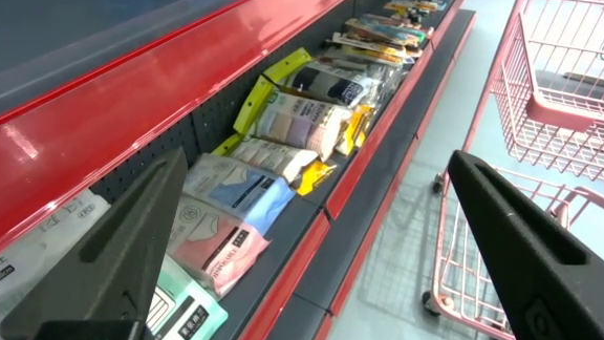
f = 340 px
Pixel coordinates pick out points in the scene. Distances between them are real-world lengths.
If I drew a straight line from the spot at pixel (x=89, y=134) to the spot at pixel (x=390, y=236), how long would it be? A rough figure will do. 1.15 m
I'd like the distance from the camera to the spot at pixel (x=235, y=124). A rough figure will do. 0.78 m
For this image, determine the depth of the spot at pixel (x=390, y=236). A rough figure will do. 1.20 m
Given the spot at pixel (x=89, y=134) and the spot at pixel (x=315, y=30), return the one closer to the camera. The spot at pixel (x=89, y=134)
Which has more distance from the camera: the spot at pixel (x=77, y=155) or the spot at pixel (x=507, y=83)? The spot at pixel (x=507, y=83)
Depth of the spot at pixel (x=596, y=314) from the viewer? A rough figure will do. 0.07 m
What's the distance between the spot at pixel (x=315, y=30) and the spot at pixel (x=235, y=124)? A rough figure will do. 0.42 m
